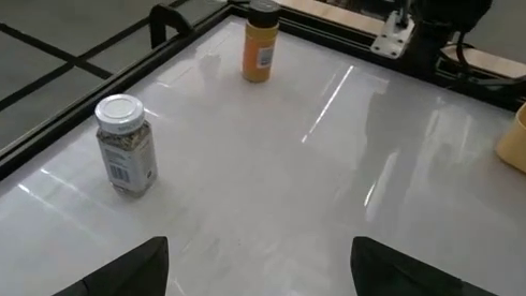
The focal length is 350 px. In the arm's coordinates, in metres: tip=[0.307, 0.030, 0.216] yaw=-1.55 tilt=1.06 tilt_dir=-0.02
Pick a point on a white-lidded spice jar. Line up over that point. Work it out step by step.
White-lidded spice jar: at (123, 135)
Spot straight below the gripper: below the picture
Gap right in the picture ≈ -0.106 m
Gap up in the picture ≈ 0.201 m
Picture right, in the arm's axes = (cos(yaw), sin(yaw)) = (cos(-1.55), sin(-1.55)) = (0.021, -1.000)
Picture up, in the arm's axes = (-sin(yaw), cos(yaw)) = (1.000, 0.021)
Move = gap right × picture right + gap up × picture up = -0.106 × (0.021, -1.000) + 0.201 × (1.000, 0.021) = (0.199, 0.110) m
New position = tip + move = (0.307, 0.030) + (0.199, 0.110) = (0.506, 0.140) m
Length of the move = √(0.199² + 0.110²) = 0.227 m
Lined up already (within 0.02 m)? 0.227 ≥ 0.02, so no
